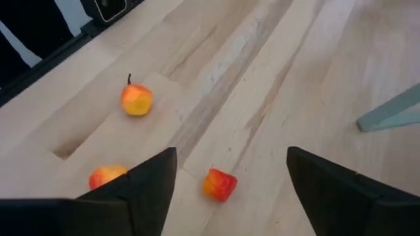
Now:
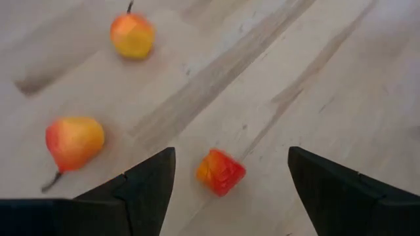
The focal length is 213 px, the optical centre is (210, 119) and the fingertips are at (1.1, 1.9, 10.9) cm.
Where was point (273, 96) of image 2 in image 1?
[246, 123]
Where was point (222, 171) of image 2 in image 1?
[221, 183]
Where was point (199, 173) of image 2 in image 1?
[204, 188]
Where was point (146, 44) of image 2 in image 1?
[148, 104]
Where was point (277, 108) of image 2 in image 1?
[250, 131]
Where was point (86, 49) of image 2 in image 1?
[101, 115]
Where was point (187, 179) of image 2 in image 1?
[196, 196]
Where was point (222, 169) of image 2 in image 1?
[220, 182]
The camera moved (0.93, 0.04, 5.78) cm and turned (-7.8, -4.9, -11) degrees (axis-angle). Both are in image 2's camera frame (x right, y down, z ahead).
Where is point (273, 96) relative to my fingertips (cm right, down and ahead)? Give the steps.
Match in image 1: (246, 123)
Lens distortion: small
Without the rotation = (246, 123) rotated by (7.8, 4.9, 11) degrees = (267, 103)
Parallax in y = 103 - 96 = 7 px, too small to triangulate
Depth by eye ≈ 17.2 cm
Right of the camera = (x - centre x) × depth / focal length = (273 - 210) × 17.2 / 213 = 5.1 cm
Down from the camera = (y - centre y) × depth / focal length = (96 - 119) × 17.2 / 213 = -1.9 cm
Offset = (right, down, depth) - fingertips = (5.1, -1.9, 17.2) - (1.1, 1.9, 10.9) = (4.0, -3.8, 6.3) cm
Between the fingers? no
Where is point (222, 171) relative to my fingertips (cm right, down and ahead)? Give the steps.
Match in image 1: (221, 183)
Lens distortion: small
Without the rotation = (221, 183) rotated by (7.8, 4.9, 11) degrees = (229, 155)
Parallax in y = 155 - 171 = -16 px
Pixels from centre = 155 - 119 = 36 px
Depth = (focal length × move down - pixels from centre × move ahead) / parallax = (213 × 0.04 - 36 × 5.78) / (-16) = (8.52 - 208.08) / (-16) = -199.56 / (-16) = 12.5 cm
Right of the camera = (x - centre x) × depth / focal length = (222 - 210) × 12.5 / 213 = 0.7 cm
Down from the camera = (y - centre y) × depth / focal length = (171 - 119) × 12.5 / 213 = 3.1 cm
Offset = (right, down, depth) - fingertips = (0.7, 3.1, 12.5) - (1.1, 1.9, 10.9) = (-0.4, 1.2, 1.6) cm
Between the fingers? maybe
